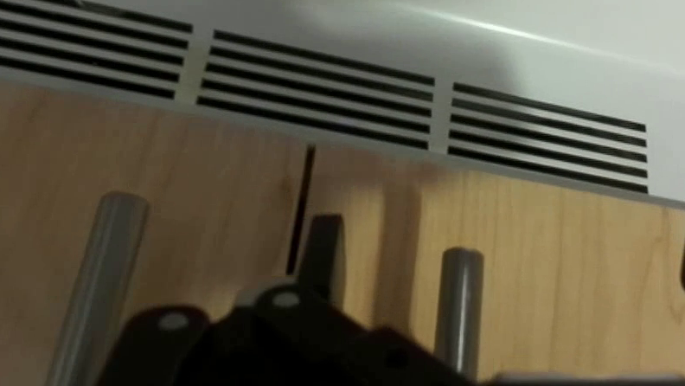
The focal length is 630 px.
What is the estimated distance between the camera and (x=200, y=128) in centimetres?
20.9

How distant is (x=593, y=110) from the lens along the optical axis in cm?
24.6

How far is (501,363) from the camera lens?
200 millimetres

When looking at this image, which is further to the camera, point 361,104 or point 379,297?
point 361,104

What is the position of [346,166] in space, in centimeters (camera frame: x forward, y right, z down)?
(21.4, 0.2, -0.9)

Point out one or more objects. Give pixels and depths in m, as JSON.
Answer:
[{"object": "handle", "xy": [459, 305], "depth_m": 0.171}]

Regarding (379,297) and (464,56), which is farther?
(464,56)

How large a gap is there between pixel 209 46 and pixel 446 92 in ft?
0.289

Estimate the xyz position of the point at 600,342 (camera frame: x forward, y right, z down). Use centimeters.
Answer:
(20.7, 8.6, 5.0)

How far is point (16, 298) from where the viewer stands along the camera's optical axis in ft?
0.602

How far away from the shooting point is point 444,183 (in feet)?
0.713

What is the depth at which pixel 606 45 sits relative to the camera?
248 millimetres

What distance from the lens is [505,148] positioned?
0.769ft

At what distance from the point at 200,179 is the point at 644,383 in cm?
14.6

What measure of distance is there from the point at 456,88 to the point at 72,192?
0.136 meters

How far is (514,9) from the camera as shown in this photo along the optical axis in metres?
0.240

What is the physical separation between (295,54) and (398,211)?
70 millimetres

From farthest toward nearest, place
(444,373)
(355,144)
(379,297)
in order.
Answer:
(355,144), (379,297), (444,373)
